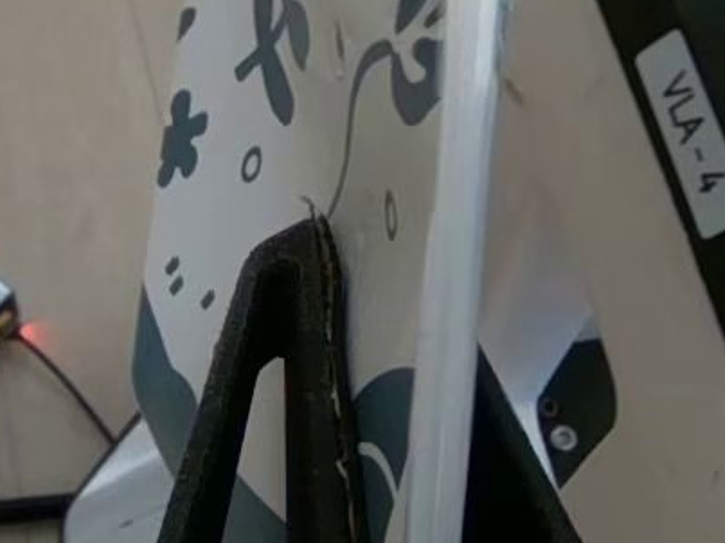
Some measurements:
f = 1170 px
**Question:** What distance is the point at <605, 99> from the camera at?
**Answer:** 10 inches.

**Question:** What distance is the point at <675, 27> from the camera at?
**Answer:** 9 inches.

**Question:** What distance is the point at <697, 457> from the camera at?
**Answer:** 9 inches.

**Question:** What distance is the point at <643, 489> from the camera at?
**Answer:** 10 inches.

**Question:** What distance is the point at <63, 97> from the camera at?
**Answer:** 47 inches.

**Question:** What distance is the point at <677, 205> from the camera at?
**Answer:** 9 inches.

